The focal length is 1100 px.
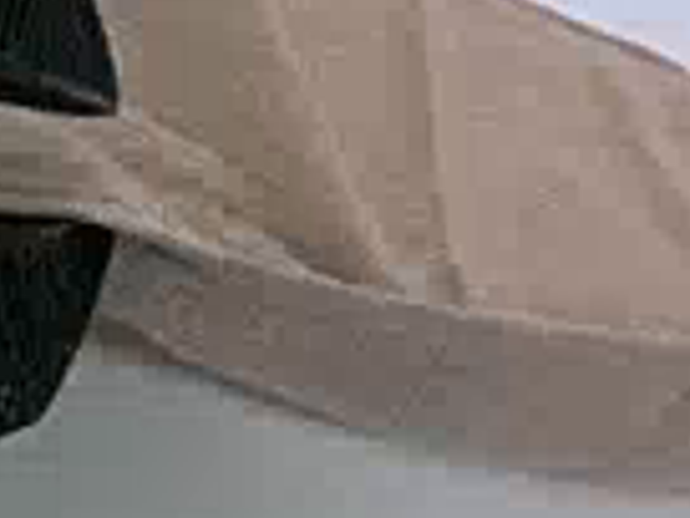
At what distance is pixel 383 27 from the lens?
405 mm

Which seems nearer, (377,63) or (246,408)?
(246,408)

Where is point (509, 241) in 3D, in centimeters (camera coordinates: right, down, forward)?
(6.0, -0.7, 39.4)

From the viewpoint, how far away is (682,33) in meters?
0.549

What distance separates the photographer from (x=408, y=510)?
324 mm

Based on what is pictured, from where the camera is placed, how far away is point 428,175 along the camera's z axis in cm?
38.5

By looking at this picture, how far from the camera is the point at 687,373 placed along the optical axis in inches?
13.01

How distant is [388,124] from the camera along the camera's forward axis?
384 mm

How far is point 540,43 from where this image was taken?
0.456 metres

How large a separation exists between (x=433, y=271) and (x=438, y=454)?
6.1cm

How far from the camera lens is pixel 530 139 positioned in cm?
42.6

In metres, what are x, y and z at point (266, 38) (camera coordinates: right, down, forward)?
(-0.023, -0.069, 0.341)

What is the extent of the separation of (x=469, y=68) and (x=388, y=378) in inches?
6.21

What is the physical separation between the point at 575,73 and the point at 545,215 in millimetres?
83

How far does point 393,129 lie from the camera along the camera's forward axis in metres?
0.385

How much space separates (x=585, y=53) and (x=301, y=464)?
0.246m

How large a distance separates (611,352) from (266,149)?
119 mm

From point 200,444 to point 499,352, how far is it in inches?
3.34

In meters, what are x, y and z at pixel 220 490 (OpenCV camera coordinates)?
(-0.030, 0.058, 0.294)
